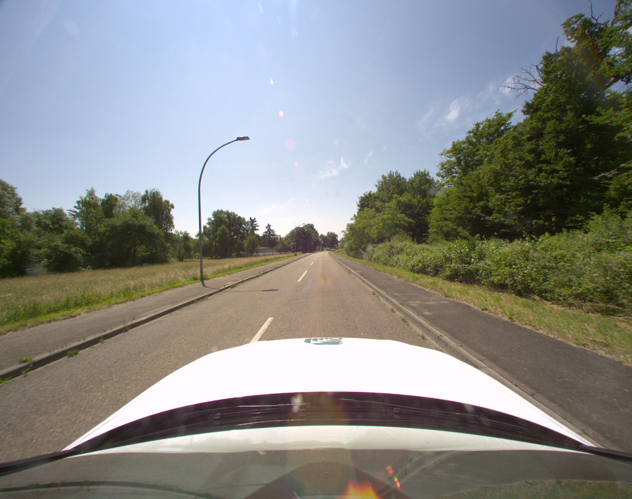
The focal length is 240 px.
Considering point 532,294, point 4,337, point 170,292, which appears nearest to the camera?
point 4,337

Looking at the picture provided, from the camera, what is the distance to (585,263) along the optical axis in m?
5.60

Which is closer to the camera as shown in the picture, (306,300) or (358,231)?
(306,300)

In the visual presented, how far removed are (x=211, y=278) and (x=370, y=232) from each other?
2546 centimetres

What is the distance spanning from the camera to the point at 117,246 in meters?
43.5

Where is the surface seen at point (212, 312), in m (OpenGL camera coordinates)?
(-2.78, -1.65, -6.09)

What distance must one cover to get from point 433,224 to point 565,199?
15675mm

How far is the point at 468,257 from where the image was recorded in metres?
10.1

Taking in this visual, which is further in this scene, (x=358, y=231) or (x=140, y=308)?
(x=358, y=231)

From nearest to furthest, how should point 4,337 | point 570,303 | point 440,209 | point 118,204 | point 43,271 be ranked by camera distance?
point 4,337 < point 570,303 < point 440,209 < point 43,271 < point 118,204

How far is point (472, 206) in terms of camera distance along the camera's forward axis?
21.6 metres

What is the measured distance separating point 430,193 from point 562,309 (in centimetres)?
3778

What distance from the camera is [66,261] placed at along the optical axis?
35776 mm

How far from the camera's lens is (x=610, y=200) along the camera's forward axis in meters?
13.7

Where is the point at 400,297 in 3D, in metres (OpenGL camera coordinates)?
(2.25, -1.38, -6.64)

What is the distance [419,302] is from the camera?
20.1 feet

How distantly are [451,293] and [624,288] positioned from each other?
323cm

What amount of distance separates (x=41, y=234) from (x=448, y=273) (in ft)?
181

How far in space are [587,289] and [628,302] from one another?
2.33ft

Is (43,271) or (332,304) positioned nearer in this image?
(332,304)

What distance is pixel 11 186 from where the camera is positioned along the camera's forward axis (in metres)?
39.9

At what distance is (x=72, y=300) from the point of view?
876cm

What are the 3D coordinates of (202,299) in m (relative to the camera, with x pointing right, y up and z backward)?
(-3.93, -1.71, -7.91)
